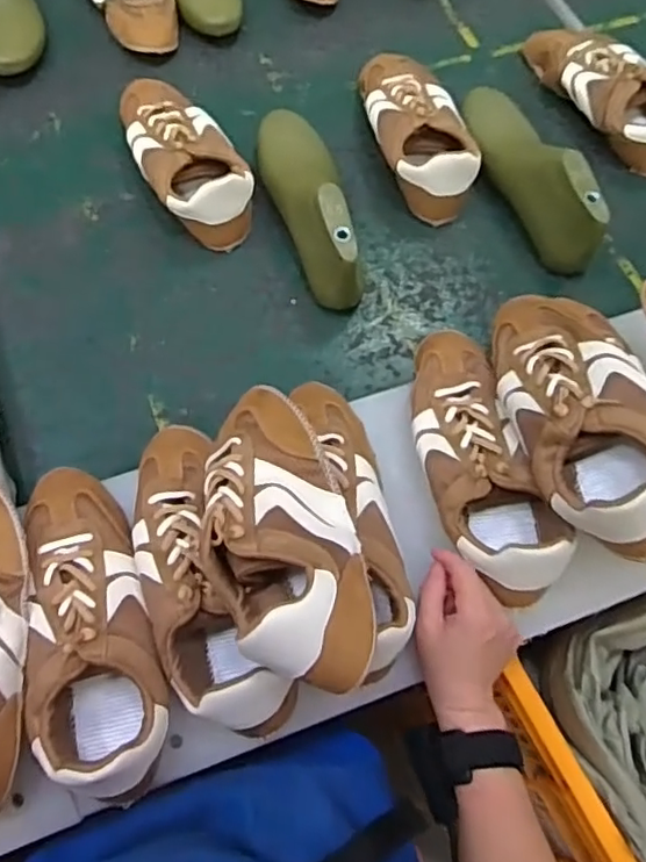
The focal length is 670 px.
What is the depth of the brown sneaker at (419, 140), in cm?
77.1
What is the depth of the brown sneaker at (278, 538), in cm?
49.1
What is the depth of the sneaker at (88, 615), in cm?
51.3
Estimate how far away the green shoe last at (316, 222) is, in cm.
71.1
